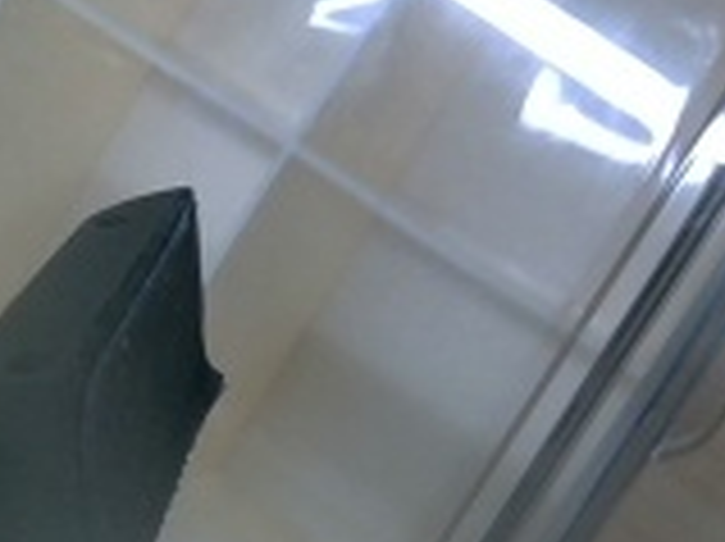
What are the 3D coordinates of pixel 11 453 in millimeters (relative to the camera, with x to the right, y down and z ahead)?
(-24, 12, 70)

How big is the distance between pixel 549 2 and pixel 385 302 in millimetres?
62

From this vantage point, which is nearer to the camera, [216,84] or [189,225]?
[189,225]

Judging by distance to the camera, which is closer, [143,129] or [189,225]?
[189,225]

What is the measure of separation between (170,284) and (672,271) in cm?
4.7

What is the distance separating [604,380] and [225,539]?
11.3 cm

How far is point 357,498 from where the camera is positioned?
183mm

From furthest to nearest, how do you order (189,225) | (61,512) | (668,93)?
(668,93) → (189,225) → (61,512)

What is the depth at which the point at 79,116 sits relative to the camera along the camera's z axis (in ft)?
0.631

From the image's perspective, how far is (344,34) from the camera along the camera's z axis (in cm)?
18.5

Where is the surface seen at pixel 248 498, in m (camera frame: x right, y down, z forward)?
(-0.021, 0.042, 0.190)

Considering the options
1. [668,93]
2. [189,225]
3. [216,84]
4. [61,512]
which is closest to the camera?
[61,512]

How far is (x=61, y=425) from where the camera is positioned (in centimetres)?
7.0

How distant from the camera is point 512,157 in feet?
0.575

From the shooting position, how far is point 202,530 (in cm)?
19.2

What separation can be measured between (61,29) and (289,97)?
0.141ft

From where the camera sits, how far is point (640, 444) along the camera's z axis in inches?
3.83

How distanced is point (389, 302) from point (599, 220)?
4.0 cm

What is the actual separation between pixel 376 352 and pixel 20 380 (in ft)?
0.376

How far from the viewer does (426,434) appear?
17.9 centimetres

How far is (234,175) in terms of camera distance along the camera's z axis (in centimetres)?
19.2

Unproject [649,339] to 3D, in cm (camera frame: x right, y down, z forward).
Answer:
(2.8, 0.6, 9.5)

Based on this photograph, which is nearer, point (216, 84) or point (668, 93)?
point (668, 93)
